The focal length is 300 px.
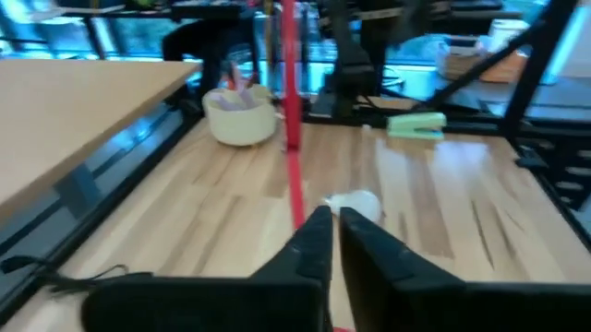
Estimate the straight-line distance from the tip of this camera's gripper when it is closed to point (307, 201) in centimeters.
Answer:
41.6

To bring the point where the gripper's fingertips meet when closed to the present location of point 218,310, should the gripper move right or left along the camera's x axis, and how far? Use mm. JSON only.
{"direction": "left", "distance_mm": 20}

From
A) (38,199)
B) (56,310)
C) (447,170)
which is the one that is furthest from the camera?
(447,170)

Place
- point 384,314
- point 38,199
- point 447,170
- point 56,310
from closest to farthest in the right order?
point 384,314
point 56,310
point 38,199
point 447,170

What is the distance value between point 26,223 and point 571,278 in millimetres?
778

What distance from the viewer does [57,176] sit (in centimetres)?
51.0

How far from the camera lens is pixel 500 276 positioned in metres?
0.40

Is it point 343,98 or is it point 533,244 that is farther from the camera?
point 343,98

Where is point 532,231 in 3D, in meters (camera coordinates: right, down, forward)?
(0.365, 0.097, 0.461)

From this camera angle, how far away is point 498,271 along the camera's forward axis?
0.40 metres

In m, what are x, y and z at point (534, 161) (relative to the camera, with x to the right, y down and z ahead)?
(0.483, -0.015, 0.605)

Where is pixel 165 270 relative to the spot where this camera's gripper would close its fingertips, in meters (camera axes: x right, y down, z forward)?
(-0.196, 0.124, 0.307)

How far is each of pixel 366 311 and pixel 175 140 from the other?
2.299ft

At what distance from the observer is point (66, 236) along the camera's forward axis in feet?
1.47

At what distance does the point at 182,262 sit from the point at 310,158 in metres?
0.33

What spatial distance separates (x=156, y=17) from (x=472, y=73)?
223.9 centimetres

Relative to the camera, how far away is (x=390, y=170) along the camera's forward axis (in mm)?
596

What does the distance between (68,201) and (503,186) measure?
0.77 metres

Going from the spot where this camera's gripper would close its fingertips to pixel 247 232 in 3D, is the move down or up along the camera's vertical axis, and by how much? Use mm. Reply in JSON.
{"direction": "down", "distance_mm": 81}

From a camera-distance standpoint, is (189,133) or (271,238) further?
(189,133)

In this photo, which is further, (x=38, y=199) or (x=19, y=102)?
(x=19, y=102)

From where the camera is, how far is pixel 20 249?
0.42m

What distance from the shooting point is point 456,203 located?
0.51m

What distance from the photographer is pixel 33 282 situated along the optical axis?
38.6 centimetres

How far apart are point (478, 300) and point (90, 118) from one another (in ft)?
2.60

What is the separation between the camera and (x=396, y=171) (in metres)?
0.59

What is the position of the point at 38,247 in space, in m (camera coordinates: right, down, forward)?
(-0.374, 0.113, 0.426)
